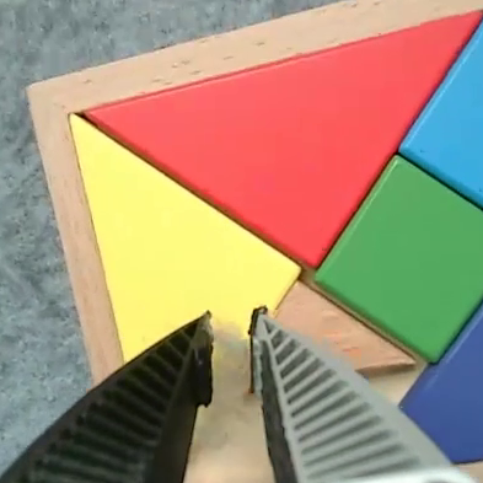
What is the distance between the light blue triangle located at (457, 140) and the yellow triangle located at (178, 262), measured point to point? (in inches) A rough figure will do. Format: JSON
Answer: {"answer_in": 3}
Measure the wood-coloured triangle located at (307, 312) to the green square located at (419, 256), straight line. (in inches) A rough figure will do. Format: JSON
Answer: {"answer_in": 1}
